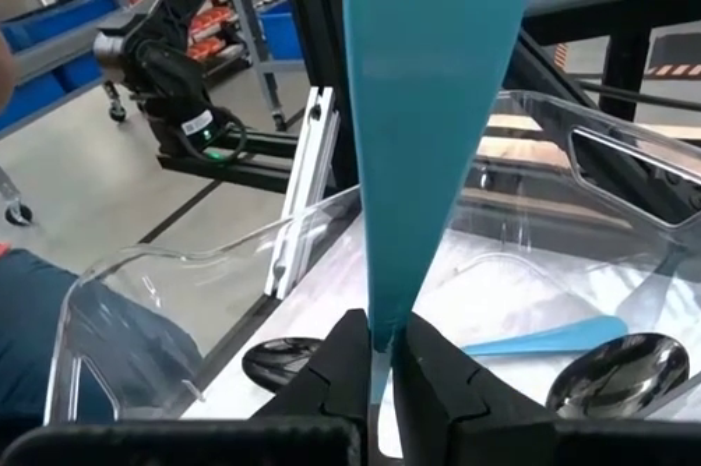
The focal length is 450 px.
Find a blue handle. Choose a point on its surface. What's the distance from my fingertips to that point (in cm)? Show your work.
Where the fingertips would meet: pixel (380, 329), depth ≈ 10.9 cm
Blue handle: pixel (577, 336), depth ≈ 24.0 cm
Ahead = object depth - fingertip depth = 24.0 - 10.9 = 13.1 cm
Right of the fingertips ≈ 11.8 cm
Down from the fingertips ≈ 2.7 cm
Straight-line distance = √(ahead² + right² + down²) = √(13.1² + 11.8² + 2.7²) = 17.8 cm
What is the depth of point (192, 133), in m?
0.49
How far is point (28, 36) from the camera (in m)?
2.10
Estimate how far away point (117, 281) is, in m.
0.22
